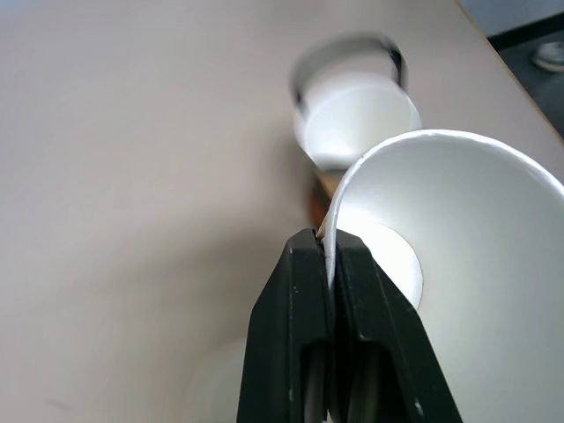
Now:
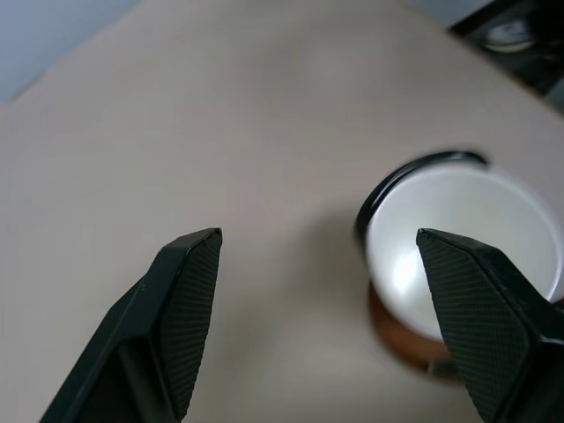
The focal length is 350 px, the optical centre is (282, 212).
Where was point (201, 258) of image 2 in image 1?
on the gripper
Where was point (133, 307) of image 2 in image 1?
on the gripper
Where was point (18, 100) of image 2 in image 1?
out of view
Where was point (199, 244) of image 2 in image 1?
on the gripper
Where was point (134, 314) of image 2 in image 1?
on the gripper
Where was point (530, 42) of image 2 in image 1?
out of view
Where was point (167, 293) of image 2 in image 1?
on the gripper
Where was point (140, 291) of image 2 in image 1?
on the gripper
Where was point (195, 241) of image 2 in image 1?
on the gripper
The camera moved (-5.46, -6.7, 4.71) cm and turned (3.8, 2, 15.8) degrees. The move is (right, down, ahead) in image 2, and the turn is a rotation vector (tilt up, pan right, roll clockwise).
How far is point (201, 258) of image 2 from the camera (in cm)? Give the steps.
Match in image 1: it moves with the camera, so can't triangulate
Estimated depth ≈ 8.5 cm
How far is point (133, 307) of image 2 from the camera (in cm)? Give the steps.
Match in image 1: it moves with the camera, so can't triangulate
Estimated depth ≈ 6.3 cm
